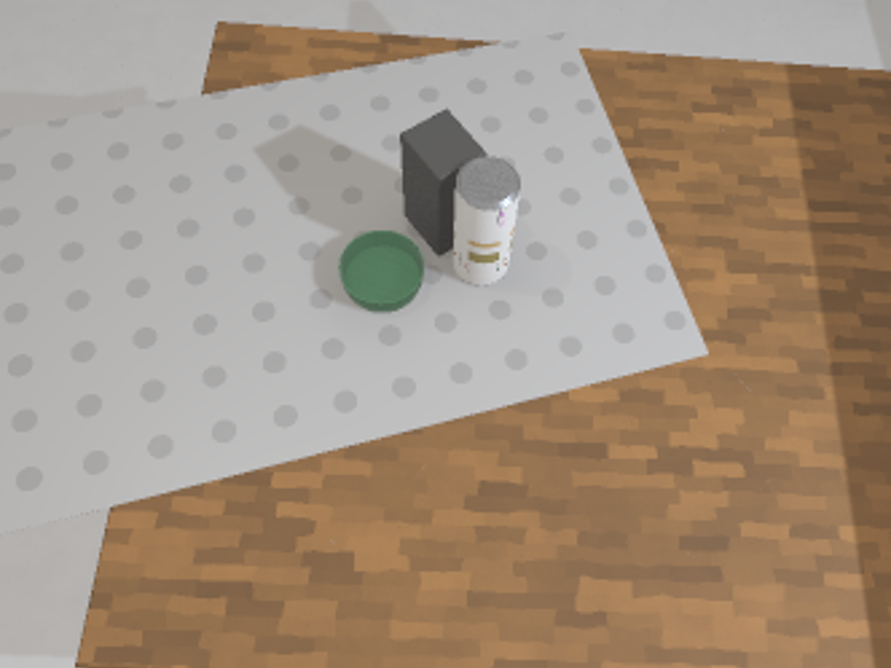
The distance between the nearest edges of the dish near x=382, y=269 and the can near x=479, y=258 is 2.8 cm.
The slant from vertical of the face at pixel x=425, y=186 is 1 deg.
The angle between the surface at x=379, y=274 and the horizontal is 0 deg.
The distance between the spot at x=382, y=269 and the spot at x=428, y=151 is 13.8 cm.
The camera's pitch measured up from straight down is 26 deg.
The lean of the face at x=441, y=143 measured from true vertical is 90 deg.
